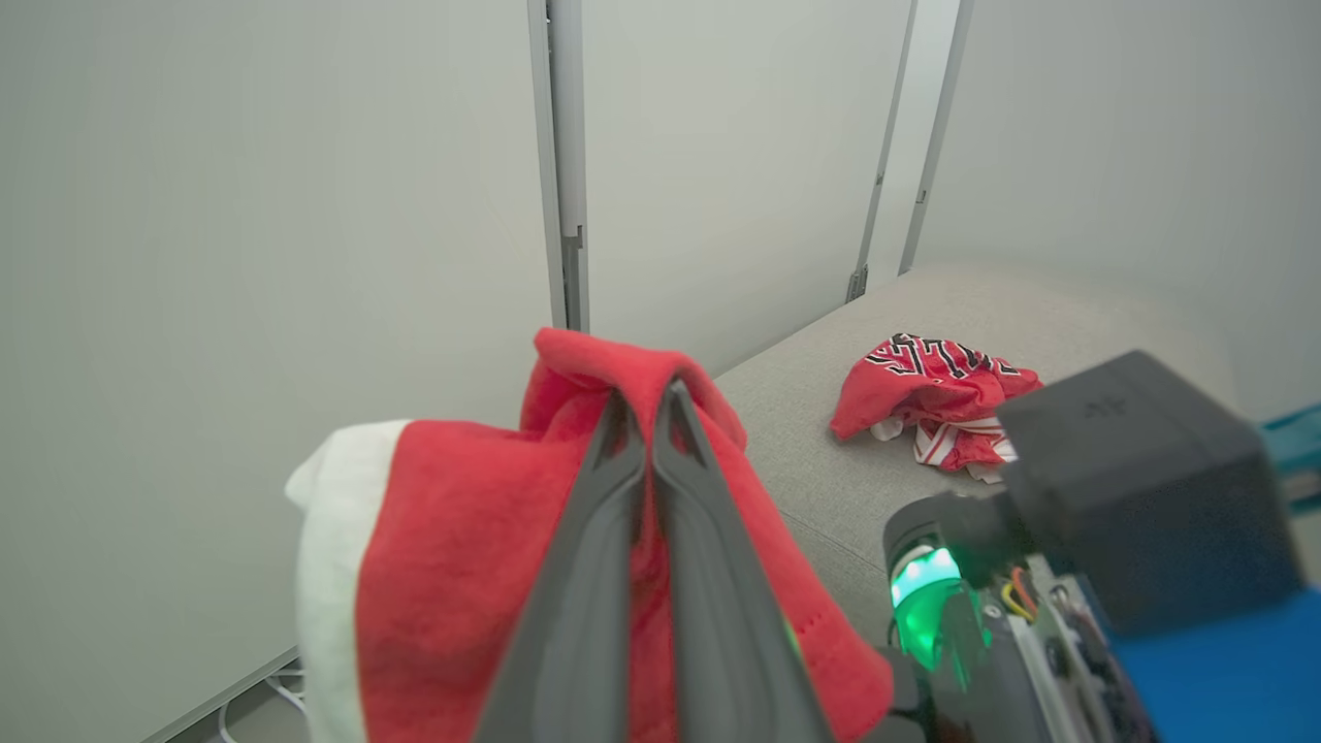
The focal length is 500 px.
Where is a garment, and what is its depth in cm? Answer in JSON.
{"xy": [933, 385], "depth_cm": 43.8}
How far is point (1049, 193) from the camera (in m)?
1.128
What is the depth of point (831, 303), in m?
1.477
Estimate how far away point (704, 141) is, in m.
0.840
